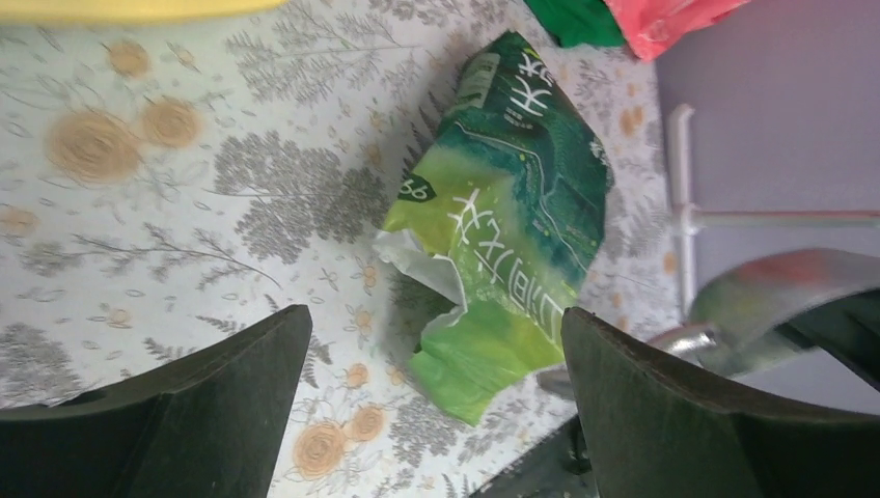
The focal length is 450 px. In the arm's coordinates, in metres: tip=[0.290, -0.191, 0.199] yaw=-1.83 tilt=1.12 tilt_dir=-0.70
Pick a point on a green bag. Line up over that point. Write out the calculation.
Green bag: pixel (493, 232)
Spot straight below the gripper: (247, 297)
Error right in the picture ≈ 0.149 m
Error up in the picture ≈ 0.049 m
Picture right, in the arm's axes = (cos(yaw), sin(yaw)) = (cos(-1.83), sin(-1.83)) = (-0.256, -0.967)
Picture up, in the arm's axes = (-sin(yaw), cos(yaw)) = (0.967, -0.256)
Move = error right · picture right + error up · picture up = 0.149 · (-0.256, -0.967) + 0.049 · (0.967, -0.256) = (0.009, -0.157) m
Target = tip + move = (0.290, -0.191) + (0.009, -0.157) = (0.299, -0.348) m
Length of the move = √(0.009² + (-0.157)²) = 0.157 m
Lined up before the move (within 0.02 m)? 0.157 ≥ 0.02, so no
